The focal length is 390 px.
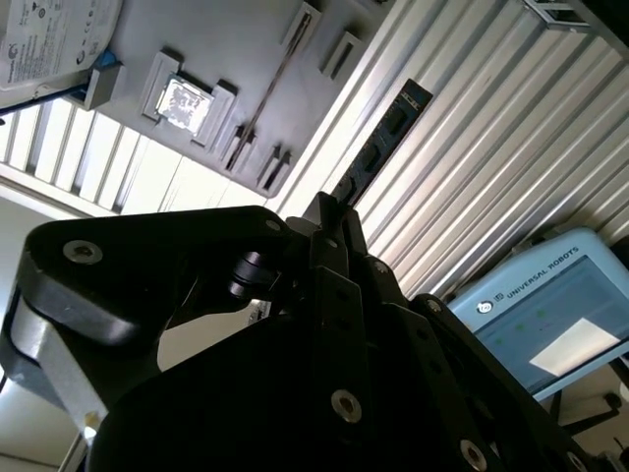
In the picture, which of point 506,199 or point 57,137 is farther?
point 506,199

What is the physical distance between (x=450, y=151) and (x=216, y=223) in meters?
0.305

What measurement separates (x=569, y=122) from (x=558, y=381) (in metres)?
0.321

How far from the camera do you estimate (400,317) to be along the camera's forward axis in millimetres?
95

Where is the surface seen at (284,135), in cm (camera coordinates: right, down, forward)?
(-2.5, -8.7, 33.7)

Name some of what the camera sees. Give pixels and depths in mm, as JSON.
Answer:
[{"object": "ram", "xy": [378, 147], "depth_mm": 143}]

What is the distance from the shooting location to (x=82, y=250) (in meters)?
0.072

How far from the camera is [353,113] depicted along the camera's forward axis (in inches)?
13.17

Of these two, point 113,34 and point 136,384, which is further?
point 113,34

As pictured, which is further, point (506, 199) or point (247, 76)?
point (506, 199)

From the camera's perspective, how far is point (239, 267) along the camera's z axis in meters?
0.103

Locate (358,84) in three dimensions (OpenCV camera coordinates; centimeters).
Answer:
(3.7, -12.5, 32.2)

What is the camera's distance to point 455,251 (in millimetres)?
412

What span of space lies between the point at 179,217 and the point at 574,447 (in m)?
0.102

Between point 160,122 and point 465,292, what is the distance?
1.095 feet

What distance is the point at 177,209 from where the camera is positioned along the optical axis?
1.242ft

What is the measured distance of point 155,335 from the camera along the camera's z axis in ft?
0.231

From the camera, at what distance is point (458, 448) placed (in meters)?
0.062
